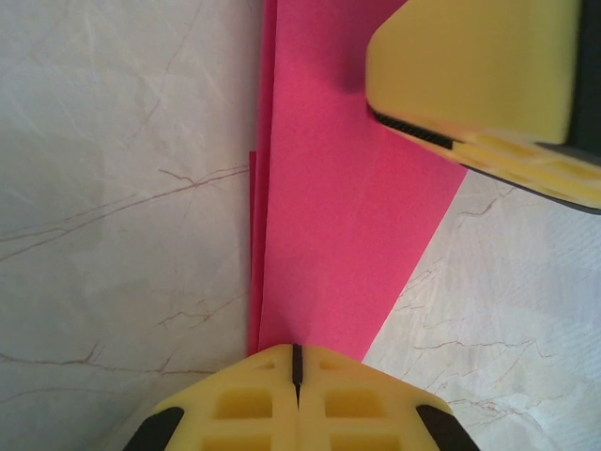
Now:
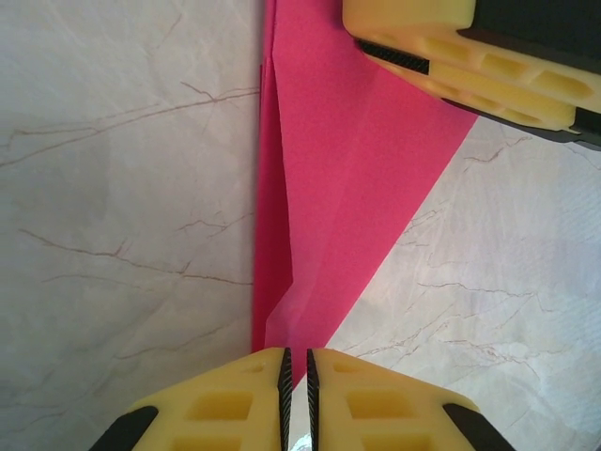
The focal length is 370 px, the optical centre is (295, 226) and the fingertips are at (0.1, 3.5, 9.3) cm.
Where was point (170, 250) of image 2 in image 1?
[148, 348]
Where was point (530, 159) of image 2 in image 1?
[523, 206]
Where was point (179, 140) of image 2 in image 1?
[157, 230]
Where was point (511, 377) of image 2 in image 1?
[513, 430]
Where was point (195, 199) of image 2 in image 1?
[175, 290]
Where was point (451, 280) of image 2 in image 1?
[448, 339]
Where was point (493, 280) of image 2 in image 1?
[491, 333]
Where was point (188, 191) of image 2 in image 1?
[167, 283]
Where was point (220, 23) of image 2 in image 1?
[202, 105]
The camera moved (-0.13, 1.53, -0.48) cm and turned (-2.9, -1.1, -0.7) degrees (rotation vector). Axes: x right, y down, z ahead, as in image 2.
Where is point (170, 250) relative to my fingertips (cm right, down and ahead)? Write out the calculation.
In image 1: (148, 348)
Lens distortion: small
Without the rotation = (148, 348) rotated by (2.9, 1.1, 0.7) degrees = (157, 325)
Disparity in y = 325 - 250 = 75 px
Pixels from centre = 325 - 226 = 99 px
Depth = (focal length * move down - pixels from centre * move ahead) / disparity = (370 * 1.53 - 99 * (-0.48)) / 75 = (566.1 - (-47.52)) / 75 = 613.62 / 75 = 8.2 cm
Right of the camera = (x - centre x) * depth / focal length = (170 - 295) * 8.2 / 370 = -2.8 cm
Down from the camera = (y - centre y) * depth / focal length = (250 - 226) * 8.2 / 370 = 0.5 cm
From the fingertips = (right, down, depth) - fingertips = (-2.8, 0.5, 8.2) - (0.1, 3.5, 9.3) = (-2.9, -3.0, -1.1) cm
Would closing now pinch that exact spot? no
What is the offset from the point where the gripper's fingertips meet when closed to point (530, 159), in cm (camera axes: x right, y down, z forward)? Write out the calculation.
In image 1: (523, 206)
Lens distortion: small
Without the rotation = (523, 206) rotated by (2.9, 1.1, 0.7) degrees = (534, 190)
Disparity in y = 190 - 159 = 31 px
Pixels from centre = 190 - 226 = -36 px
Depth = (focal length * move down - pixels from centre * move ahead) / disparity = (370 * 1.53 - (-36) * (-0.48)) / 31 = (566.1 - 17.28) / 31 = 548.82 / 31 = 17.7 cm
Right of the camera ≈ 11.4 cm
Down from the camera ≈ -3.3 cm
From the fingertips = (right, down, depth) - fingertips = (11.4, -3.3, 17.7) - (0.1, 3.5, 9.3) = (11.3, -6.8, 8.4) cm
Would closing now pinch that exact spot? no
